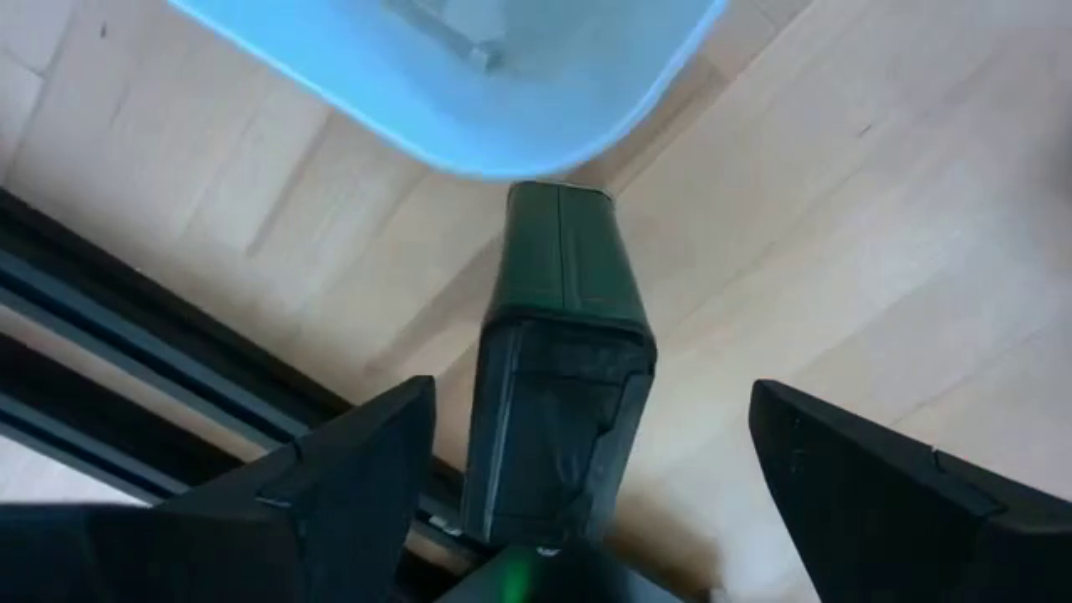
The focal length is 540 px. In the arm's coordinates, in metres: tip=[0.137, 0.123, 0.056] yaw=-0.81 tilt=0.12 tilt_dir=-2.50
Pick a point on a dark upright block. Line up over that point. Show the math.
Dark upright block: pixel (561, 304)
Where the gripper would land: (591, 401)
Offset right in the picture ≈ -0.006 m
Offset up in the picture ≈ 0.024 m
Picture right, in the arm's axes = (cos(yaw), sin(yaw)) = (cos(-0.81), sin(-0.81)) = (0.689, -0.724)
Picture up, in the arm's axes = (-sin(yaw), cos(yaw)) = (0.724, 0.689)
Move = offset right × picture right + offset up × picture up = -0.006 × (0.689, -0.724) + 0.024 × (0.724, 0.689) = (0.013, 0.021) m
New position = tip + move = (0.137, 0.123) + (0.013, 0.021) = (0.150, 0.144) m
Distance to move = √(0.013² + 0.021²) = 0.025 m
Lined up before moving (within 0.02 m)? 0.025 ≥ 0.02, so no
